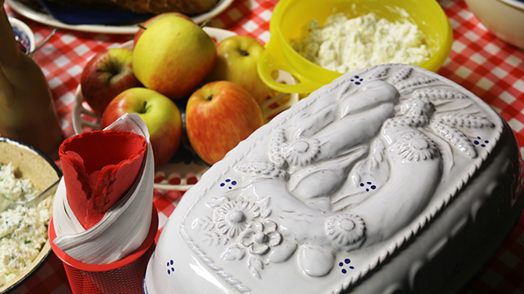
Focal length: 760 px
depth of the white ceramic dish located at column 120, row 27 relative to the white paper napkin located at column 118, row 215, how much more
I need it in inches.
12.7 inches
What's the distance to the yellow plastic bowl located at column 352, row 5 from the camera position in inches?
34.0 inches
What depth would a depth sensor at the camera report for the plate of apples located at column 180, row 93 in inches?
30.9 inches
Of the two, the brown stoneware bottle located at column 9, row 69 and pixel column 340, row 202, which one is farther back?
the brown stoneware bottle located at column 9, row 69
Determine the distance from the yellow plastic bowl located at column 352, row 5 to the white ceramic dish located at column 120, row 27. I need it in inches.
10.8 inches
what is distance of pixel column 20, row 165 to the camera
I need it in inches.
28.8 inches
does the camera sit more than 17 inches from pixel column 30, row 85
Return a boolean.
true
